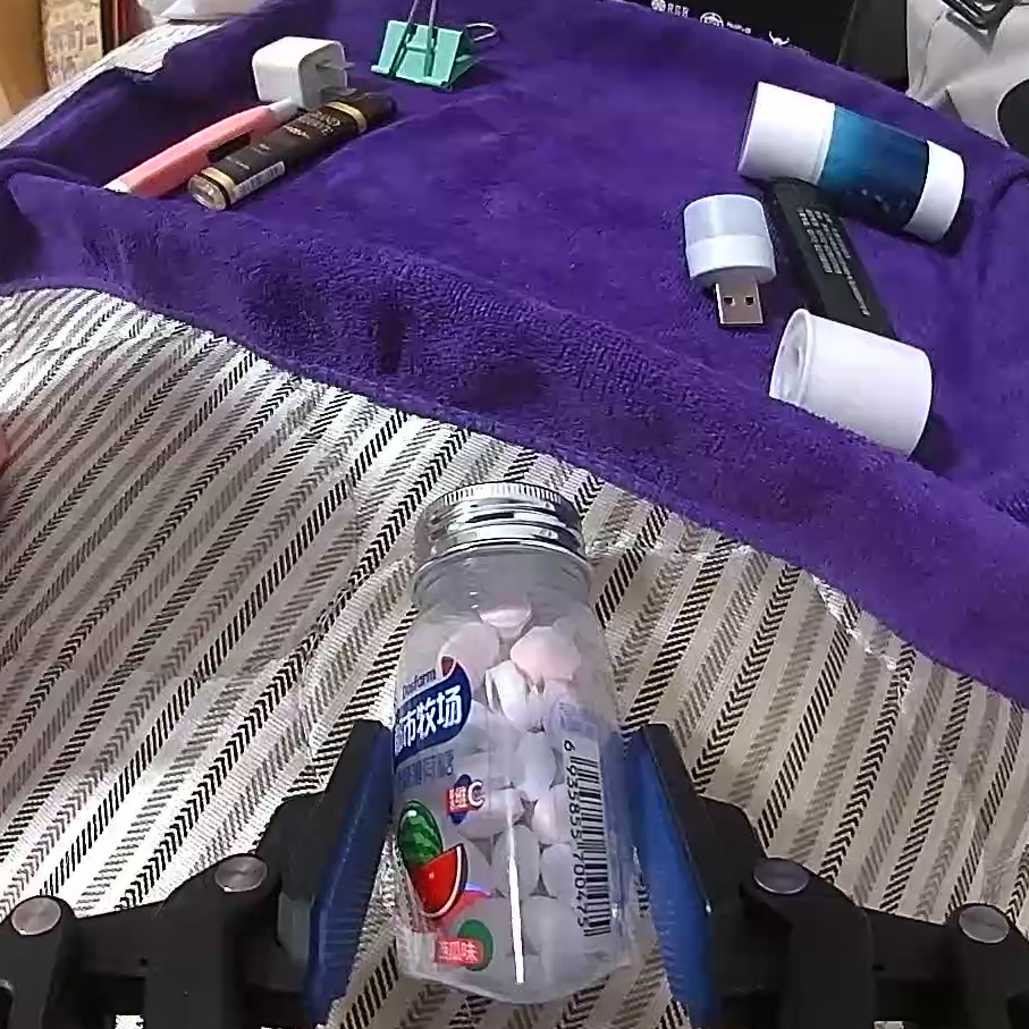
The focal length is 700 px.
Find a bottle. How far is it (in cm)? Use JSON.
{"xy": [512, 820], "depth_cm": 8.8}
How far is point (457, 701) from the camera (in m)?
0.099
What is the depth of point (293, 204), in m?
0.198
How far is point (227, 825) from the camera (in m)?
0.119
